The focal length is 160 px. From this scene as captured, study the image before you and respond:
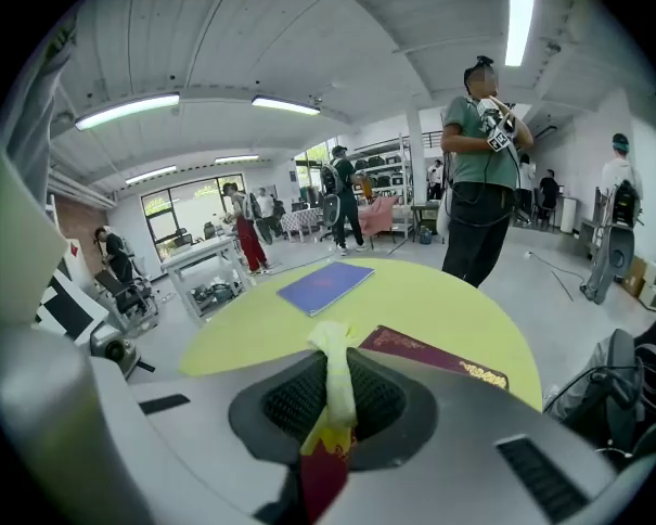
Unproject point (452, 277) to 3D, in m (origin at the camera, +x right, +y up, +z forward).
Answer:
(0.292, -0.033, 0.326)

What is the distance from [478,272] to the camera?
855 mm

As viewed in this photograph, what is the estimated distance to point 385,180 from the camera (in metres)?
3.084

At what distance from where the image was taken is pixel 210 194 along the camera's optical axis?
5.004 meters

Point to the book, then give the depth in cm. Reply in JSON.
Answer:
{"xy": [444, 359], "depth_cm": 12.3}

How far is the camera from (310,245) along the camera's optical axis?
12.570 ft

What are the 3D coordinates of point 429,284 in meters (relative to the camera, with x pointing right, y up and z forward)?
(0.220, -0.047, 0.317)

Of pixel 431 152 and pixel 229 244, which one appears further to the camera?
pixel 431 152

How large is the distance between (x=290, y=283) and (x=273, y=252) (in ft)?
12.256

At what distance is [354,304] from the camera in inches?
12.05

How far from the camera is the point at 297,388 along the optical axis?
0.069 meters

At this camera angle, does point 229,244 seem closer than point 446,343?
No

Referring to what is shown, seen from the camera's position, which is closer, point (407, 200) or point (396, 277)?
point (396, 277)

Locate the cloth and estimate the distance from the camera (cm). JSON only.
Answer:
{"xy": [334, 379], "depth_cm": 8.8}

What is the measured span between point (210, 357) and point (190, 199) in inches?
262.17

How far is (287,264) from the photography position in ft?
9.920

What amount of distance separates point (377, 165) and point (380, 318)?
11.846 feet

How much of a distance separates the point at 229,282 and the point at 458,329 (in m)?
2.412

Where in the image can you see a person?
[481, 171]

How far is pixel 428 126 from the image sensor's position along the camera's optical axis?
18.292 ft
